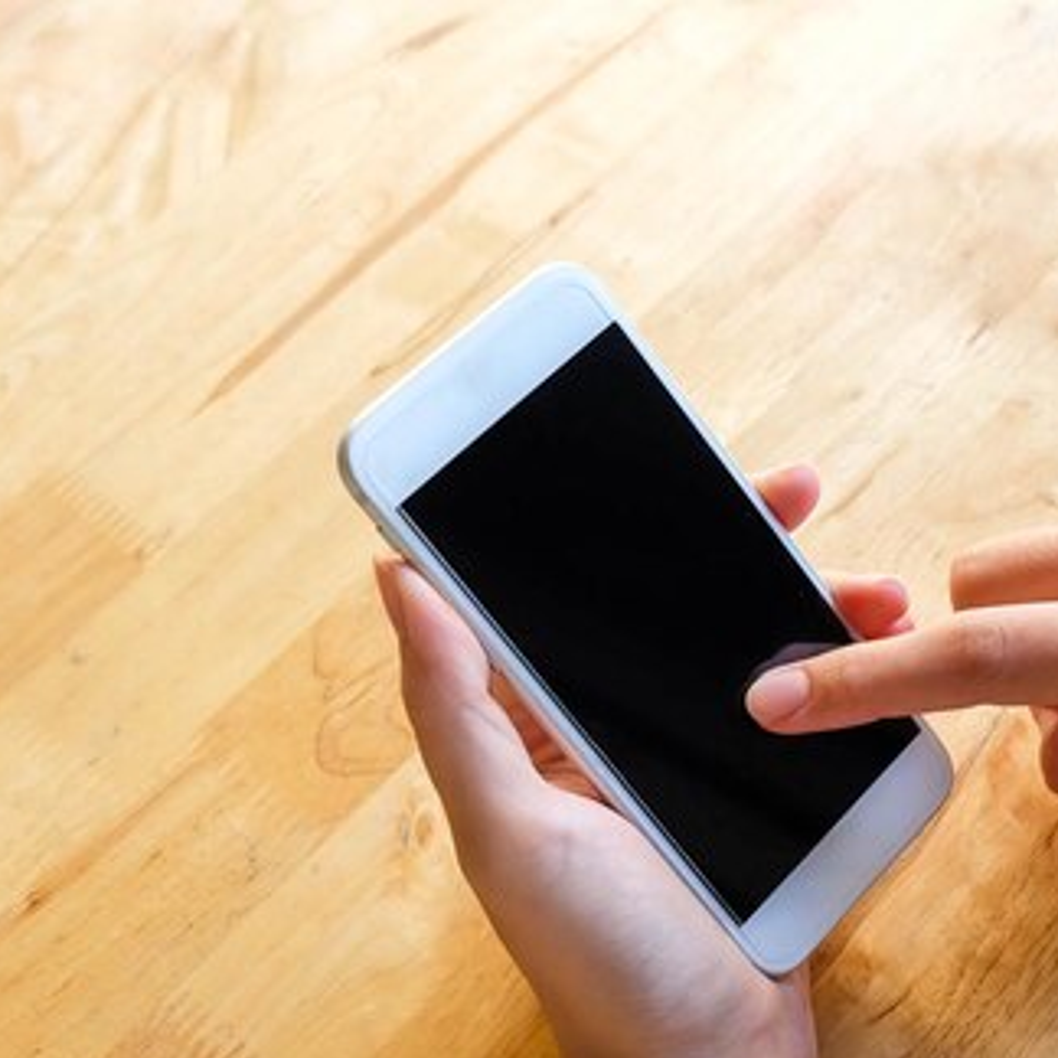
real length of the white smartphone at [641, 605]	12.8 cm
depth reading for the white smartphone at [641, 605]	55.8 cm
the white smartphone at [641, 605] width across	5.6 cm
